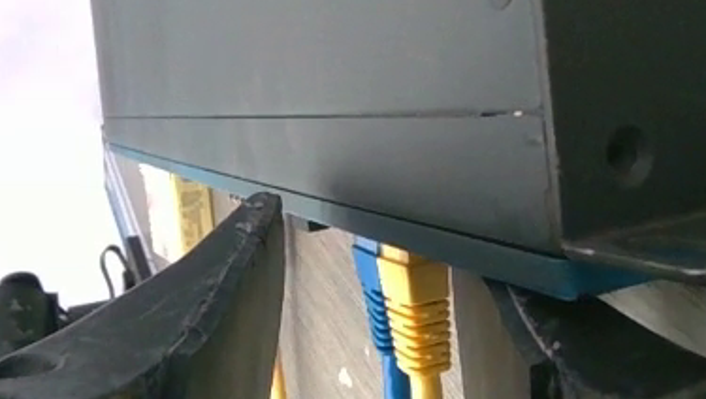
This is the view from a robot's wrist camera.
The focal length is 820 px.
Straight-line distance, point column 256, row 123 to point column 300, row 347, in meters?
about 0.167 m
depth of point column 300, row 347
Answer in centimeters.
about 33.1 cm
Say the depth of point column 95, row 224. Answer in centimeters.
about 93.3 cm
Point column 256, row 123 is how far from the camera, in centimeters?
about 18.2 cm
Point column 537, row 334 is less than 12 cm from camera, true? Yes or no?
yes
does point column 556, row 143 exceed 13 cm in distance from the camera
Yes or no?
no
